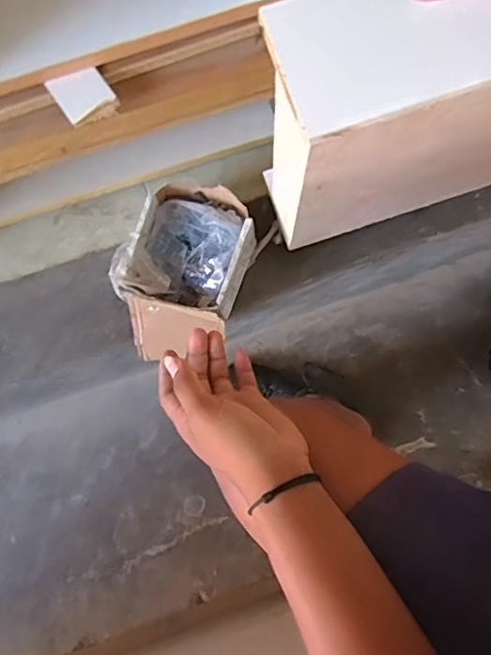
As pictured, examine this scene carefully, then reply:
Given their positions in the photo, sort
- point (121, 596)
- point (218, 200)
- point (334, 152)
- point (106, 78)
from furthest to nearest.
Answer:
1. point (121, 596)
2. point (218, 200)
3. point (106, 78)
4. point (334, 152)

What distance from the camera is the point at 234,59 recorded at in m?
0.546

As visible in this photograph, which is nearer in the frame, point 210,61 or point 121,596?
point 210,61

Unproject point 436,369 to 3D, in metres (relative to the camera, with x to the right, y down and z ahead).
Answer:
(0.332, 0.072, 0.937)

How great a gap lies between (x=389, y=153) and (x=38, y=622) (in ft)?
2.916

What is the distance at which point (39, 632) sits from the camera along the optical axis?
883 mm

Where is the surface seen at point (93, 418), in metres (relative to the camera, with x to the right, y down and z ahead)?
(-0.263, 0.158, 0.944)

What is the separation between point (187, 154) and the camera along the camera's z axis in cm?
73.5

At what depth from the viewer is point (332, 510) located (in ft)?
1.220

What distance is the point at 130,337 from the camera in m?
0.739

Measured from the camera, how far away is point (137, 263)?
66.7 cm

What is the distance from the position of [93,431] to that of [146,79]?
1.999 feet

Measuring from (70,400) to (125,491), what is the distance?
182 millimetres

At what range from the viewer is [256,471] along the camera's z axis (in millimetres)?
367

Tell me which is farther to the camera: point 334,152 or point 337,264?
point 337,264

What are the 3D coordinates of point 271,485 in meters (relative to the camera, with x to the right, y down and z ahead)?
(0.018, 0.106, 0.365)

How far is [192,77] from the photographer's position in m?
0.558

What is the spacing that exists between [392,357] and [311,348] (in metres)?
0.144

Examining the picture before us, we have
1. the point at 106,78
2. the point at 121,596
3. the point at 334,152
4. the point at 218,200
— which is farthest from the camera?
the point at 121,596

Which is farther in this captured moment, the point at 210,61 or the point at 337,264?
the point at 337,264

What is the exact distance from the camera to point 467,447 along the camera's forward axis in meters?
0.903

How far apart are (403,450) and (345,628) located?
60.8 centimetres

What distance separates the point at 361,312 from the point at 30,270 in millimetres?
543
